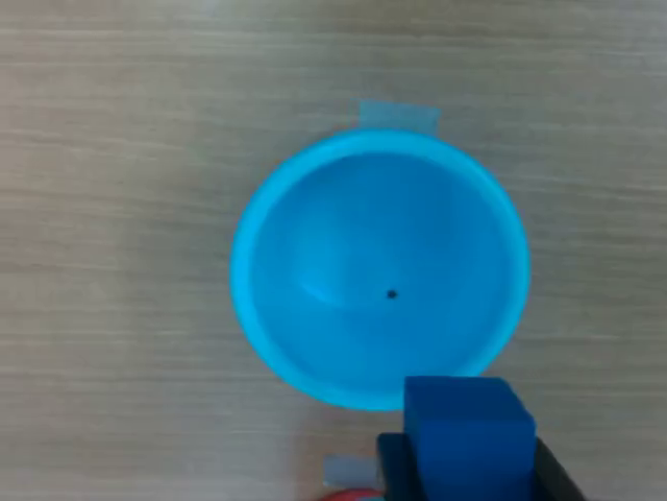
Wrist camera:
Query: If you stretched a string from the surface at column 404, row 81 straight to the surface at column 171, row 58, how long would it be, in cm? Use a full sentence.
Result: The straight-line distance between the surface at column 404, row 81 and the surface at column 171, row 58 is 9.6 centimetres.
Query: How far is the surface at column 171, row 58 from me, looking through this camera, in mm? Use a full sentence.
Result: Measured from the camera, the surface at column 171, row 58 is 261 millimetres away.
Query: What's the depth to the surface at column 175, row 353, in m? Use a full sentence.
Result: The camera is separated from the surface at column 175, row 353 by 0.304 metres.
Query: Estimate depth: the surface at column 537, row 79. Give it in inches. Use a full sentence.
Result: The estimated depth of the surface at column 537, row 79 from the camera is 10.3 inches.
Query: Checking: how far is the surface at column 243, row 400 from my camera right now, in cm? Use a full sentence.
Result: In camera coordinates, the surface at column 243, row 400 has a depth of 31.2 centimetres.
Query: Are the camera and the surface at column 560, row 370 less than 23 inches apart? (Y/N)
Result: Y
